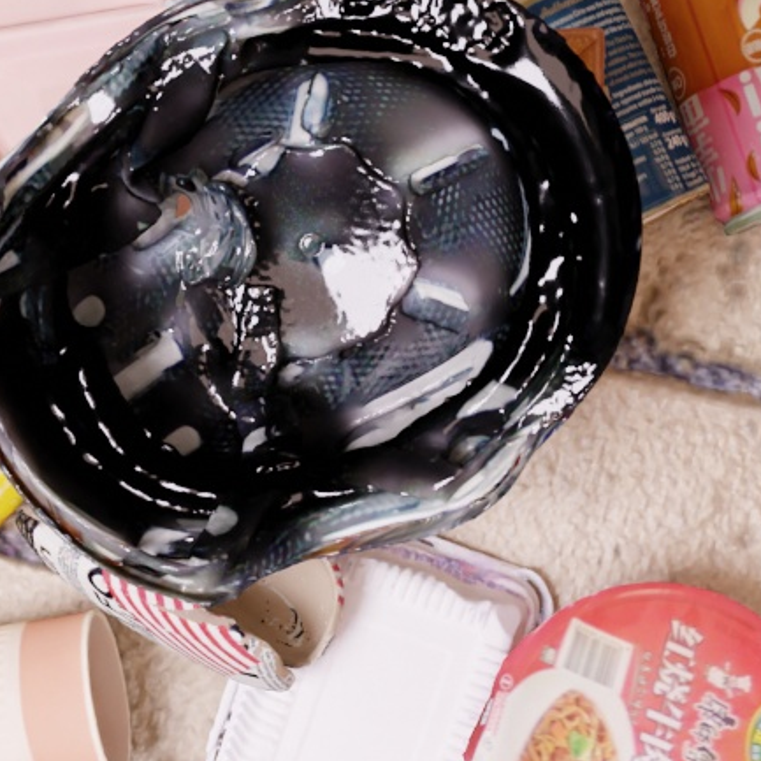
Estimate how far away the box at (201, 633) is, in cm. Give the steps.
Edges: (23, 538), (344, 596)
Real size ~ 15.1 cm
Apparent size = sqrt((344 - 23)**2 + (596 - 538)**2) = 326 px
Focal length ~ 1610 px
Distance = focal length * real size / apparent size = 1610 * 15.1 / 326 = 74.6 cm
